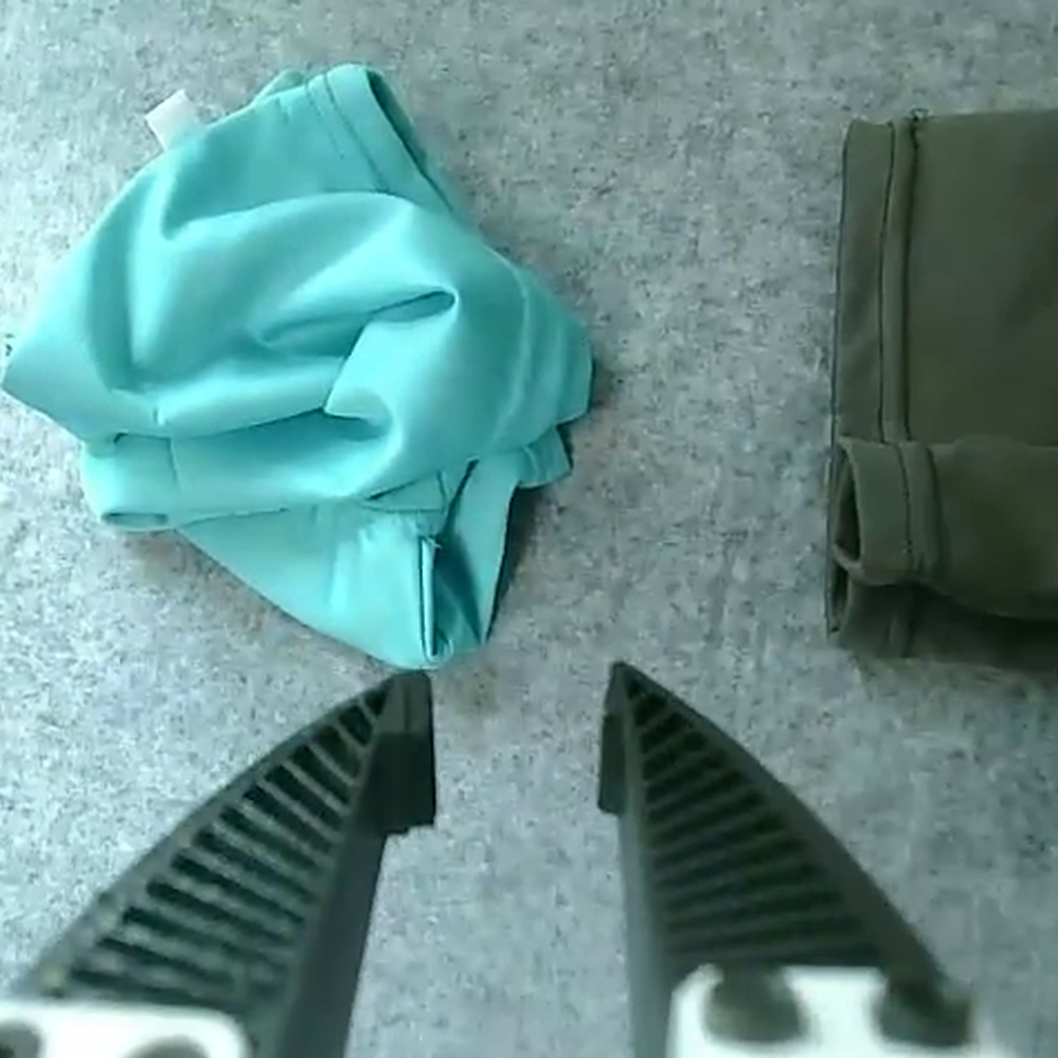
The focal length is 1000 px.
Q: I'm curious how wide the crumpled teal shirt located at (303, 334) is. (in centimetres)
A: 15.6 cm
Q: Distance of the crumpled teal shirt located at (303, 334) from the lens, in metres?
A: 0.285 m
